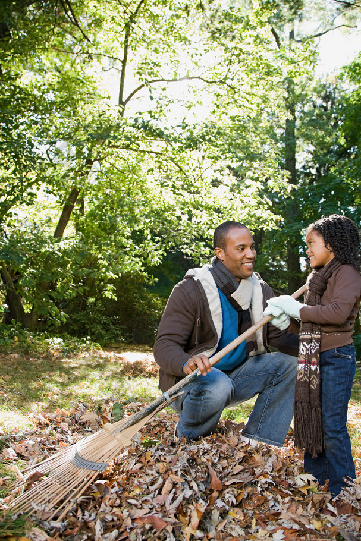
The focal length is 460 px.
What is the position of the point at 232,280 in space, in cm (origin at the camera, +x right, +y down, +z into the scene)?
(34, 7, 306)

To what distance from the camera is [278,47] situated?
1545 centimetres

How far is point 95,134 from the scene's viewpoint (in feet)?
22.8

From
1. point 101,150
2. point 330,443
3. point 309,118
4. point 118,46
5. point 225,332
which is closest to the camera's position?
point 330,443

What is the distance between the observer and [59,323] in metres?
7.95

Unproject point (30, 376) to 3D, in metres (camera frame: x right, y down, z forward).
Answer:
(-1.74, 1.23, 5.37)

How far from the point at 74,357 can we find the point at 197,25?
5.24 metres

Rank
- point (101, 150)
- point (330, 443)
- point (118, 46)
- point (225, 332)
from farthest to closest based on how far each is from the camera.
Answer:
point (118, 46)
point (101, 150)
point (225, 332)
point (330, 443)

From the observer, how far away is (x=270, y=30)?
27.0 feet

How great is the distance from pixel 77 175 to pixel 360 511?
6.63 meters

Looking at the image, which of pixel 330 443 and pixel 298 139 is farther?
pixel 298 139

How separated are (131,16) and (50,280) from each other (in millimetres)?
3869

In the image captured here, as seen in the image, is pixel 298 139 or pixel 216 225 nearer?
pixel 216 225

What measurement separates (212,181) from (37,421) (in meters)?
6.97

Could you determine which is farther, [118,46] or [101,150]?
[118,46]

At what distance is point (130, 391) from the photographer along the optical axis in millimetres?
5023

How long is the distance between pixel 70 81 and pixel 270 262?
10893 mm

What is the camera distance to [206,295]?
2.95m

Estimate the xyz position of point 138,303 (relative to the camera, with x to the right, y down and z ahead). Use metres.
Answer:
(-0.98, 0.78, 10.90)

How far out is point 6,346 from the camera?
6916 millimetres

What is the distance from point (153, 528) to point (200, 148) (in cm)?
730

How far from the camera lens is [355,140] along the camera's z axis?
1402cm

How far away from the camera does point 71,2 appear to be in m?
4.84
